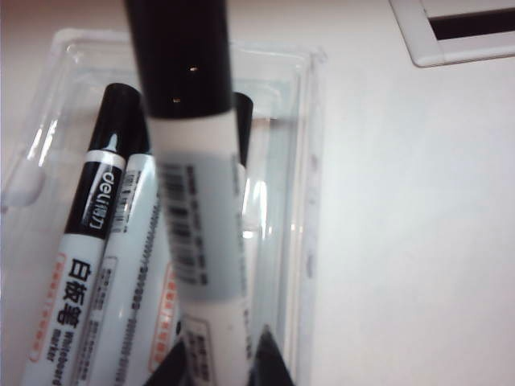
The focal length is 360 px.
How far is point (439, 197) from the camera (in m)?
0.145
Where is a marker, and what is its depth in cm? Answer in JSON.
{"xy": [54, 350], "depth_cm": 11.0}
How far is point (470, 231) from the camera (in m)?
0.140
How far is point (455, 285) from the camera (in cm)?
13.3
